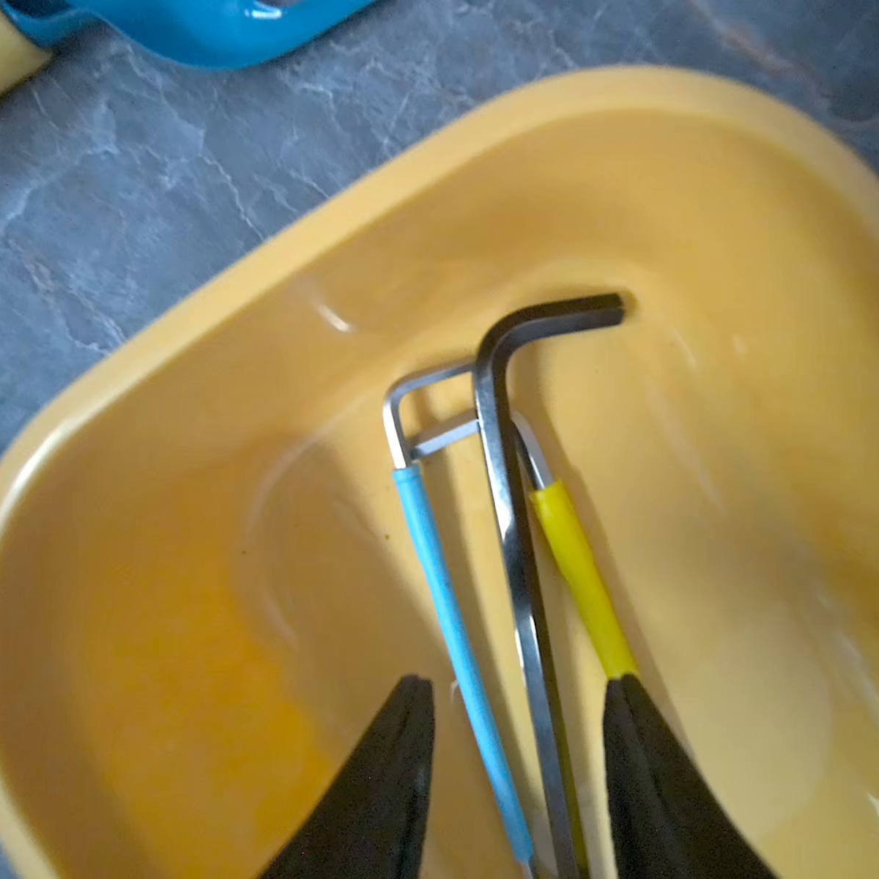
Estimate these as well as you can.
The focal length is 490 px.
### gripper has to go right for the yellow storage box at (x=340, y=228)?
no

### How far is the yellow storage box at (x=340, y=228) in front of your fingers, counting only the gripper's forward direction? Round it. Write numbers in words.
one centimetre

